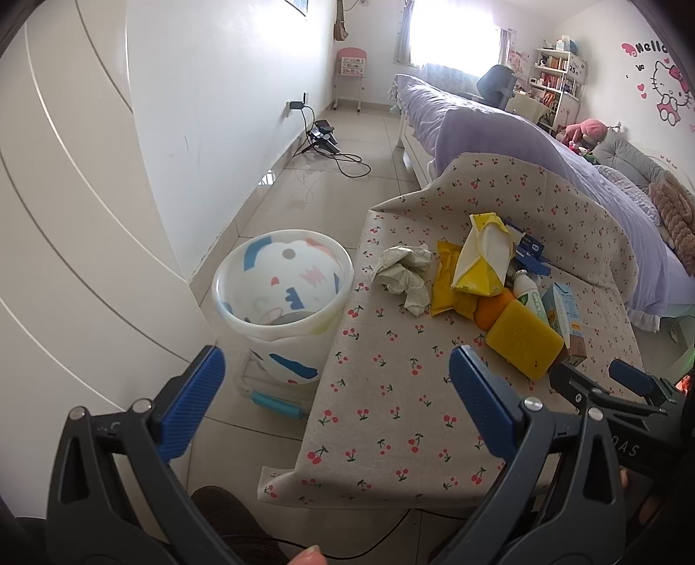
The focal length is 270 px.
more distant: the point at (420, 245) or the point at (373, 142):
the point at (373, 142)
the point at (328, 255) distance from lens:
39.5 cm
measured depth of the point at (157, 166):
41.9 cm
foreground pick, the point at (405, 172) vs the point at (395, 154):
the point at (405, 172)
line length the point at (479, 242) to the point at (405, 172):
121.7 cm
sensor-to-point at (479, 242) distance:
26.8 cm
